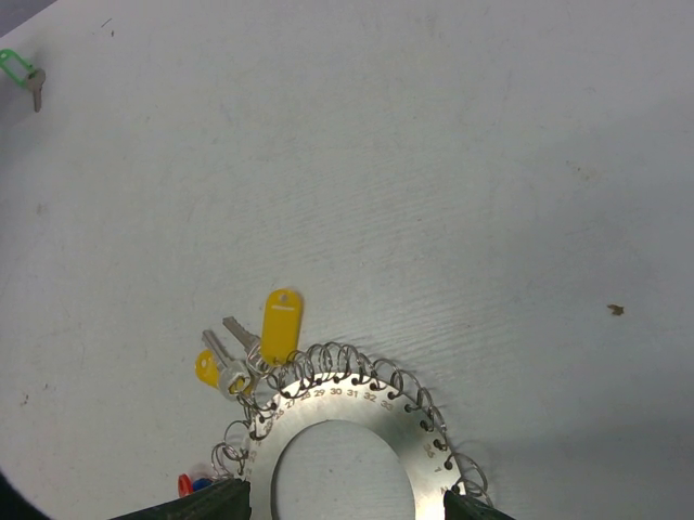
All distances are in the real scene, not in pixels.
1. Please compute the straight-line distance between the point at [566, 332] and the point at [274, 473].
Approximately 181 mm.
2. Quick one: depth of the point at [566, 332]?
About 201 mm.
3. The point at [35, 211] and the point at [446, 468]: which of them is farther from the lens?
The point at [35, 211], I'd say.
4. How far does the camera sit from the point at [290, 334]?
Estimated at 256 mm.
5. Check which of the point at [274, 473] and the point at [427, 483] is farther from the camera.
Farther: the point at [274, 473]
